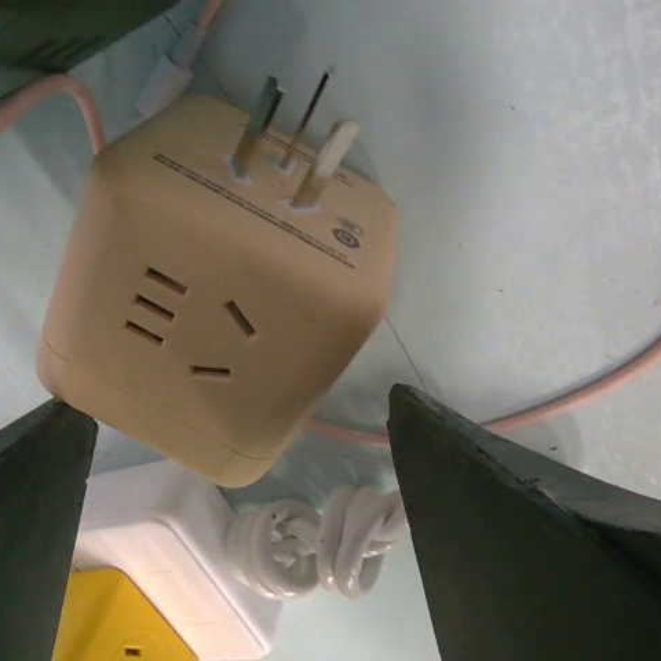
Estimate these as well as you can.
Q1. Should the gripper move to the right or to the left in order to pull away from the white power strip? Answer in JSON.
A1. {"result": "right"}

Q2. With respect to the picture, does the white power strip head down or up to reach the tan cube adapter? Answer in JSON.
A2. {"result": "up"}

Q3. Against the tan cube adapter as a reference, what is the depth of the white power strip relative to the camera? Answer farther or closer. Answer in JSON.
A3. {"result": "farther"}

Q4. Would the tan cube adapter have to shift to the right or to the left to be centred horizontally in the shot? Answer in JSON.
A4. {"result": "right"}

